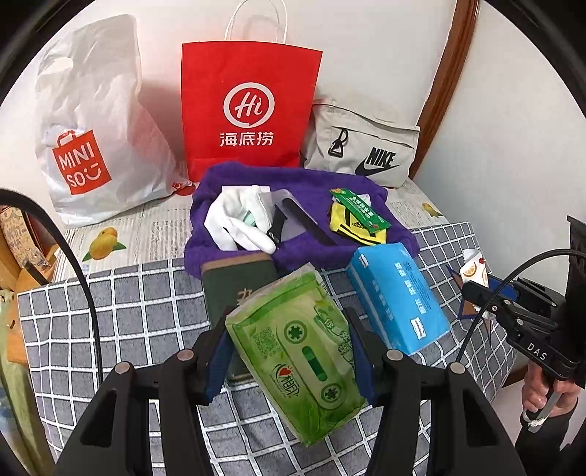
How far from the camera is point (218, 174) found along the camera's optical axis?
37.7 centimetres

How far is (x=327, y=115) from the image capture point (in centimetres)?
39.9

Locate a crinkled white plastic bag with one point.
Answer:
(95,121)

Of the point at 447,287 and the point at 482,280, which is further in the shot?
the point at 447,287

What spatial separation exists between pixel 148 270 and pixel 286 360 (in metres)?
0.247

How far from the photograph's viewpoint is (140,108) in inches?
8.79

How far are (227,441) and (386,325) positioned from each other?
0.226m

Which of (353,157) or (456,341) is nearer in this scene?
(456,341)

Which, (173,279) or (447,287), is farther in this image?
(447,287)

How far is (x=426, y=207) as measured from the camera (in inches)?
21.11

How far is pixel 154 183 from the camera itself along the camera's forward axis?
0.315 metres

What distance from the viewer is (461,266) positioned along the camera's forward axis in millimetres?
408

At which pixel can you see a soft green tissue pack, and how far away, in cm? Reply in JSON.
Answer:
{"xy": [296, 352], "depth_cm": 8.9}

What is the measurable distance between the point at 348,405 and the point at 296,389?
2.7 centimetres

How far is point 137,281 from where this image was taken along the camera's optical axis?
240 millimetres

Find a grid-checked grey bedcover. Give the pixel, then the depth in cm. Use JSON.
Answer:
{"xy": [128, 311], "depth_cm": 22.1}

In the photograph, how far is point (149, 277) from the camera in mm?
249

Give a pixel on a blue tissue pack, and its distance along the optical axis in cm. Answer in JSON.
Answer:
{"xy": [395, 293], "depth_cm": 25.5}

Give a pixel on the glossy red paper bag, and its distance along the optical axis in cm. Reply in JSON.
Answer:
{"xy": [249, 110], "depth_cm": 32.0}

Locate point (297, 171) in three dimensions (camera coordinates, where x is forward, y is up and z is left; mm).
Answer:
(425, 165, -15)

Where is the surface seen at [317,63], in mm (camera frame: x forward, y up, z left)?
(276, 323, -47)

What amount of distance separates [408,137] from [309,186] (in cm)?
33.3
